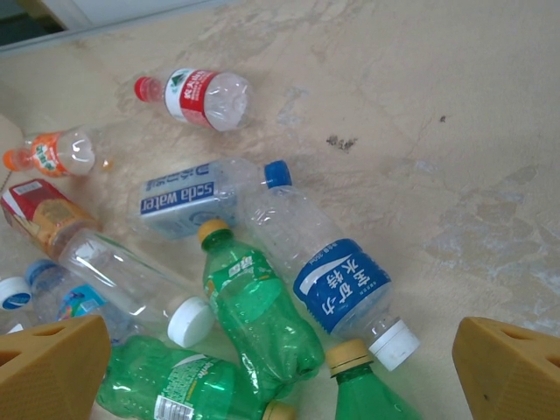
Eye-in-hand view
Q: Going sideways, which direction moves the gripper toward the yellow cap near (348,354): right or left?
A: right
Q: Compared with the white cap near (391,349), is the green bottle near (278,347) on the right or the left in the picture?
A: left
Q: Relative to the blue label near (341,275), is the yellow cap near (348,354) up or down in the image?
A: down
